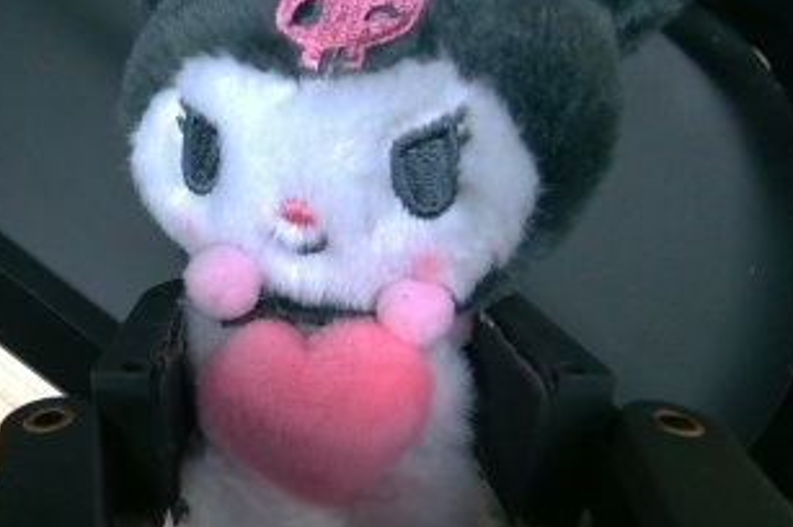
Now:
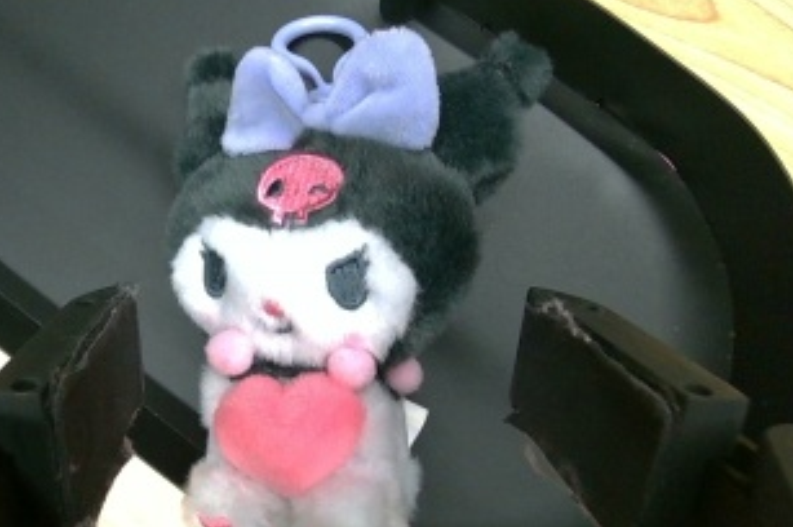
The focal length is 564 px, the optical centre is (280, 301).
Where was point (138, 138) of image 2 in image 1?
[97, 28]
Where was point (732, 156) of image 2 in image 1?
out of view
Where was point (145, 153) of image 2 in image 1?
[107, 48]
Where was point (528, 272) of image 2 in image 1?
hidden
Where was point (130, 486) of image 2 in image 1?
hidden
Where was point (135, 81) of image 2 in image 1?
out of view
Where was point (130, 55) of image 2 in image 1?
out of view
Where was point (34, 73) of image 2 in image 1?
out of view
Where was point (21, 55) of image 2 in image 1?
out of view
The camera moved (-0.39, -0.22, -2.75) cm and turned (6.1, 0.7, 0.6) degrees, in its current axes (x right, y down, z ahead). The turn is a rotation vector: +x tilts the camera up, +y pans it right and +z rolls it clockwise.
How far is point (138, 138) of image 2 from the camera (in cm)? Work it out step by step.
Same point in image 1: (97, 28)
Lens distortion: small
Corrected for the turn = (97, 28) rotated by (-6.1, -0.7, -0.6) degrees = (95, 100)
Parallax in x = 95 - 138 = -43 px
Pixels from centre = 95 - 280 = -185 px
Depth = (focal length * move right - pixels from centre * move ahead) / parallax = (564 * (-0.39) - (-185) * (-2.75)) / (-43) = (-219.96 - 508.75) / (-43) = -728.71 / (-43) = 16.9 cm
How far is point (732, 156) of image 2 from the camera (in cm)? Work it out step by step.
Same point in image 1: out of view, so can't triangulate
Estimated depth: about 14.3 cm
